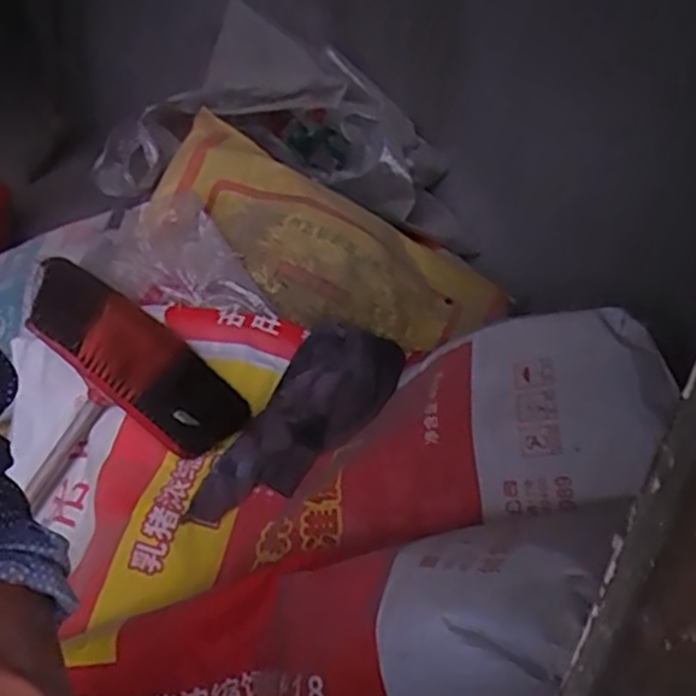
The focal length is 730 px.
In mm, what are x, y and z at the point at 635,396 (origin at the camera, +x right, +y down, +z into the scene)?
(290, 49, 735)

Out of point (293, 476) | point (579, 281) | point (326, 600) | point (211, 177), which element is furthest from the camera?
point (579, 281)

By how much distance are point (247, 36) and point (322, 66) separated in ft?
0.456

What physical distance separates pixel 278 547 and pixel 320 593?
20.8cm

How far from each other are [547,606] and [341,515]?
327 millimetres

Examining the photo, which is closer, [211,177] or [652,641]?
[652,641]

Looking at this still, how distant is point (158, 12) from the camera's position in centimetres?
162.4

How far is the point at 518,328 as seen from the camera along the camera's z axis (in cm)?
80.5

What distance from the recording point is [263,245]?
0.987 meters

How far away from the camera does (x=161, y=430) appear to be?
0.866 m

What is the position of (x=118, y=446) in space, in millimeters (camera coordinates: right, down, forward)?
(-289, 124, 916)

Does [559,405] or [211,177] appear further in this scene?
[211,177]

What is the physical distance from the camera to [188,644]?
2.266 ft

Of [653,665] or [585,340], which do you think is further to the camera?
[585,340]

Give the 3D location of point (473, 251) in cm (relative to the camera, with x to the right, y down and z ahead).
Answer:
(20.8, -16.0, 120.3)

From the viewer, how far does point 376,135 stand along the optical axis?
1.055 meters

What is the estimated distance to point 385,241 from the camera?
3.281ft

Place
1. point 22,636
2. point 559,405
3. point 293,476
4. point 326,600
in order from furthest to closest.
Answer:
1. point 293,476
2. point 559,405
3. point 326,600
4. point 22,636

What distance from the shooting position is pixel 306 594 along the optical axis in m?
0.655

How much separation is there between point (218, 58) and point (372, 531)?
0.815m

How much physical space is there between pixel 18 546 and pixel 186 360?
1.887ft

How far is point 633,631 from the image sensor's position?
0.437ft

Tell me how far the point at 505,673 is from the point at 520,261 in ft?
2.425
